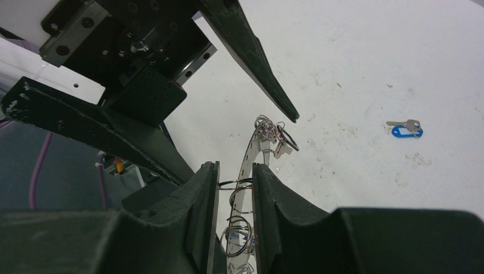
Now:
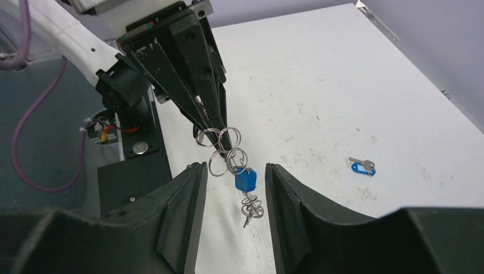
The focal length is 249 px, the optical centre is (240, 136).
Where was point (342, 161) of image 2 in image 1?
[379, 129]
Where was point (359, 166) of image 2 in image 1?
[402, 130]
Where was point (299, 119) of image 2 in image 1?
[318, 92]
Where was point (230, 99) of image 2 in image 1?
[237, 91]
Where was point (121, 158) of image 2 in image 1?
[142, 184]
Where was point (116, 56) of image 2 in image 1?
[102, 84]
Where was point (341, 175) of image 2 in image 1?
[381, 145]
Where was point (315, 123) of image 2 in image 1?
[338, 91]
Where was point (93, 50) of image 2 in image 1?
[76, 86]
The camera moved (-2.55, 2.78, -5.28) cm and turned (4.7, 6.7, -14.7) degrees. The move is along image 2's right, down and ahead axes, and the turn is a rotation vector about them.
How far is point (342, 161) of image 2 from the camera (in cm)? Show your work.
Same point in image 1: (379, 129)
Lens distortion: small
Without the rotation = (379, 129) rotated by (-4.7, -6.7, 14.7) degrees = (339, 179)
Parallax in y = 179 − 161 = 18 px
Pixels from centre = 179 − 136 = 43 px
Depth = (focal length × move down − pixels from centre × move ahead) / parallax = (249 × 2.78 − 43 × (-5.28)) / 18 = (692.22 − (-227.04)) / 18 = 919.26 / 18 = 51.1 cm
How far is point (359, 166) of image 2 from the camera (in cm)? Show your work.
Same point in image 1: (402, 130)
Lens distortion: small
Without the rotation = (402, 130) rotated by (-4.7, -6.7, 14.7) degrees = (359, 185)
Parallax in y = 185 − 166 = 19 px
Pixels from centre = 185 − 136 = 49 px
Depth = (focal length × move down − pixels from centre × move ahead) / parallax = (249 × 2.78 − 49 × (-5.28)) / 19 = (692.22 − (-258.72)) / 19 = 950.94 / 19 = 50.0 cm
